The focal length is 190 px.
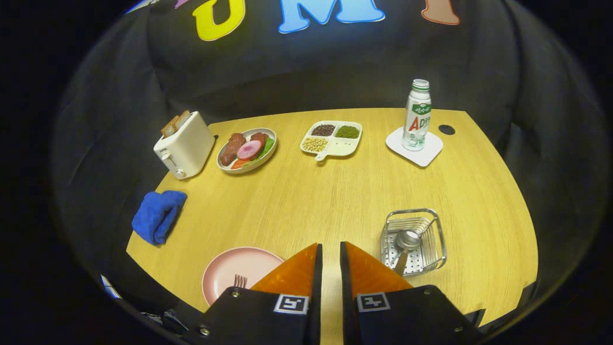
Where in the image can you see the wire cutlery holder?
(414, 239)

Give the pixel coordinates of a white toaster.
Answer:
(184, 145)

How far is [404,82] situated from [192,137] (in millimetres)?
705

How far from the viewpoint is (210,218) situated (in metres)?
0.391

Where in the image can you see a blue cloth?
(157,215)

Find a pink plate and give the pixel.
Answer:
[234,271]

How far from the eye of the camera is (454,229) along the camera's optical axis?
0.766 feet

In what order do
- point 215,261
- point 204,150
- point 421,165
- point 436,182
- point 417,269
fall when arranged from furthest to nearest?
point 204,150 > point 421,165 > point 436,182 > point 215,261 > point 417,269

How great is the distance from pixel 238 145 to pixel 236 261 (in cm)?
38.7

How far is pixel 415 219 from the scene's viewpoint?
0.745 ft

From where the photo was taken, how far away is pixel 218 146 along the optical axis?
2.157 feet

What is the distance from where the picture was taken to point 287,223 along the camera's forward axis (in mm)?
341

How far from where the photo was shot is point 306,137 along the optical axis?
20.88 inches

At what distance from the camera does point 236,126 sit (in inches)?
30.37

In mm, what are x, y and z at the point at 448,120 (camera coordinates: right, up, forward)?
(452, 194, 471)

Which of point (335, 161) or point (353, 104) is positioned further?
point (353, 104)

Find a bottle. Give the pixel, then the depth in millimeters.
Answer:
(418, 116), 331 millimeters

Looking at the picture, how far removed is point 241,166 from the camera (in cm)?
46.2

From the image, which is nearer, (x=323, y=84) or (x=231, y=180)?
(x=231, y=180)

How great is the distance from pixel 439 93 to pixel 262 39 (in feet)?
2.134

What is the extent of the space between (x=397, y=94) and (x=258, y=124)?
0.539 m

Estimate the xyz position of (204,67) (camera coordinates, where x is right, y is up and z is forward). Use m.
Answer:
(-0.464, 0.508, 0.615)
